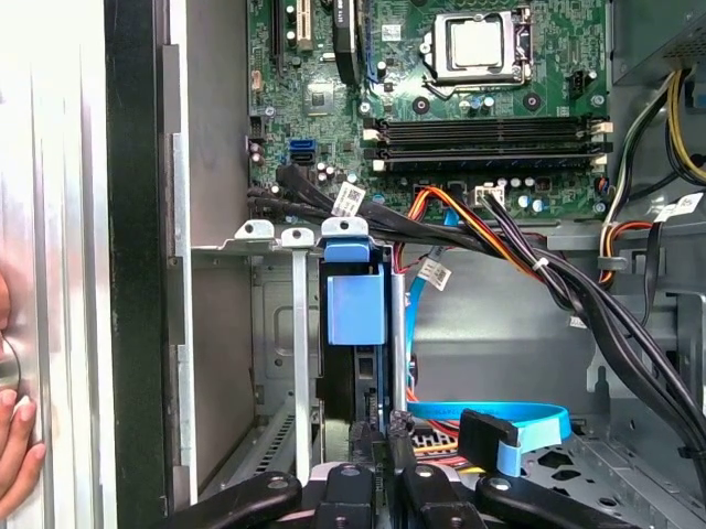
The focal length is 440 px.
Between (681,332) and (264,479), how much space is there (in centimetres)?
30.3

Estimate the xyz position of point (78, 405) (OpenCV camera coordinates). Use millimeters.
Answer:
(-215, 106, 338)

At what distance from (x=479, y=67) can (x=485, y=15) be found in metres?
0.035

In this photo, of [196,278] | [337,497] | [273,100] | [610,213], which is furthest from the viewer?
[273,100]

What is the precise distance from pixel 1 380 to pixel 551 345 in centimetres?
41.8

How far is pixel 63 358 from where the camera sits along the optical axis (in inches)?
13.31

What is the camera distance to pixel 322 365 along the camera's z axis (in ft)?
0.558

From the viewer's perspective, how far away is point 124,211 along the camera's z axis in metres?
0.151

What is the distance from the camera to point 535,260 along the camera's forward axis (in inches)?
9.48

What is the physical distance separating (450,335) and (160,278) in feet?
0.726

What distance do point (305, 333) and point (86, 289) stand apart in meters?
0.253

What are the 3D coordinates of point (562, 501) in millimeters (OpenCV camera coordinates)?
(48, 54, 100)

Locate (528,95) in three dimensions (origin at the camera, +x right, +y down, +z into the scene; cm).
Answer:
(11.9, -11.8, 29.4)

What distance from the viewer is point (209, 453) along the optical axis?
0.217 m

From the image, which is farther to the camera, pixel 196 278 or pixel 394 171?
pixel 394 171

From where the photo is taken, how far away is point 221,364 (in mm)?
249

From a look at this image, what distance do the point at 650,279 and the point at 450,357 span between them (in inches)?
5.43

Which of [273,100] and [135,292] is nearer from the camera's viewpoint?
[135,292]

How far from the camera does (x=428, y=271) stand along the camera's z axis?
0.870 ft

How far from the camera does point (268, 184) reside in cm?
30.3

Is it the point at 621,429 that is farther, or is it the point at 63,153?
the point at 63,153

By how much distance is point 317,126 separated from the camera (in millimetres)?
303

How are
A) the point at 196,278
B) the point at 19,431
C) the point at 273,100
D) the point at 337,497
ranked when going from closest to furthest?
the point at 337,497, the point at 196,278, the point at 273,100, the point at 19,431
